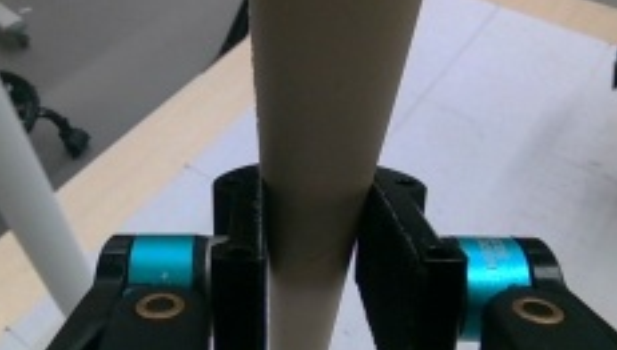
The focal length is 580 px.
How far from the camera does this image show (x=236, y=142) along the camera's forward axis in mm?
538

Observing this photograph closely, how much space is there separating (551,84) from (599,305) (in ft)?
0.83

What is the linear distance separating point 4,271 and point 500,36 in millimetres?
553

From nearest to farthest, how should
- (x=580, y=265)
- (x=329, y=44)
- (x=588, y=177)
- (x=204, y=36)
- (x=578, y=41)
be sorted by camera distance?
(x=329, y=44)
(x=580, y=265)
(x=588, y=177)
(x=578, y=41)
(x=204, y=36)

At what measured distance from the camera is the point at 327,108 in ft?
0.26

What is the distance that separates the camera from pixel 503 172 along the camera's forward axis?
20.75 inches

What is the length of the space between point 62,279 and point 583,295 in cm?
38.5

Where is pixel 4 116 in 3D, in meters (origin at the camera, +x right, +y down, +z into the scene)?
(-0.086, -0.017, 0.156)

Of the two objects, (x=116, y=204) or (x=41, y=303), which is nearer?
(x=41, y=303)

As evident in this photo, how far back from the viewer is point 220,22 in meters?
1.78

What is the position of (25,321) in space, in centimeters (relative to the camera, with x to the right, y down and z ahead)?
(-20.8, 10.8, 40.5)

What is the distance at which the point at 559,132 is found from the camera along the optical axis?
56.4 cm

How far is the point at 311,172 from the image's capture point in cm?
8.8

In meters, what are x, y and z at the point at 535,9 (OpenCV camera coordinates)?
(0.267, -0.197, 0.717)

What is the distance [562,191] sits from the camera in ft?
1.69

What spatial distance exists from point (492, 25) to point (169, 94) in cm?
105.0

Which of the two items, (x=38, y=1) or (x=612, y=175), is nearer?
(x=612, y=175)

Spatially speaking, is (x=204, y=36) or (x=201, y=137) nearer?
(x=201, y=137)

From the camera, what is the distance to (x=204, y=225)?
47.0cm

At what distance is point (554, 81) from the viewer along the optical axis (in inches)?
24.14

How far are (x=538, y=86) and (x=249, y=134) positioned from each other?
11.66 inches

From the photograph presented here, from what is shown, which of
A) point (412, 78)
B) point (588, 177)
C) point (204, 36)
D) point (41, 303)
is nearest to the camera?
point (41, 303)

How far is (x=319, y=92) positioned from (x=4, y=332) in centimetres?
41.2
